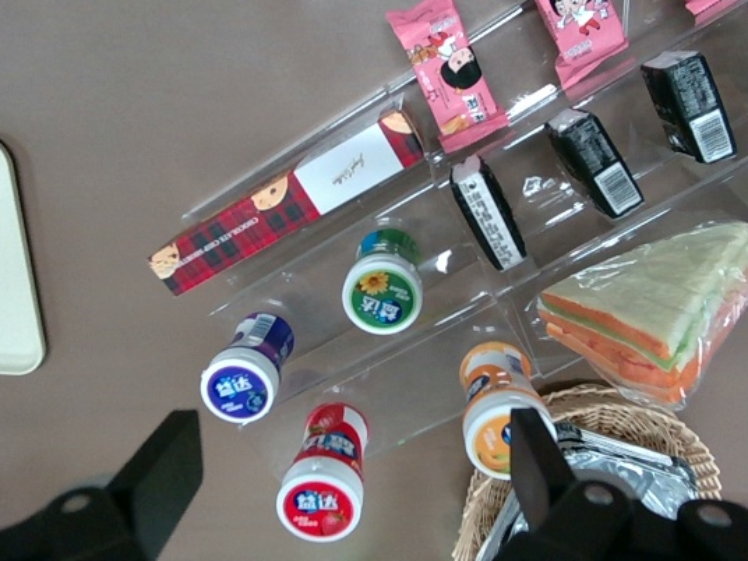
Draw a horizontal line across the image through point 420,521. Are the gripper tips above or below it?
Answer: Above
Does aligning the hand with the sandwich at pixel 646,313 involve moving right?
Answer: Yep
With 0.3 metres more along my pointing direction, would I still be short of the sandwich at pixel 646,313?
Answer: Nope
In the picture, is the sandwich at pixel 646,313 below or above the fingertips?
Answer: Above
